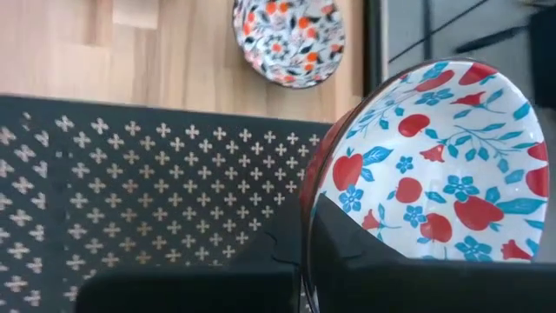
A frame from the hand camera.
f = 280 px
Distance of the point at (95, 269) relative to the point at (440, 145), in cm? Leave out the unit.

19.0

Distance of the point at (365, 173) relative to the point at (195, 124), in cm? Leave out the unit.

10.1

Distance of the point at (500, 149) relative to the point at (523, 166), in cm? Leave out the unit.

1.2

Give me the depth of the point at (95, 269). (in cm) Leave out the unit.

14.9

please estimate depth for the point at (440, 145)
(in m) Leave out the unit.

0.140

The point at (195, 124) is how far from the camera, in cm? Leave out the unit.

17.0

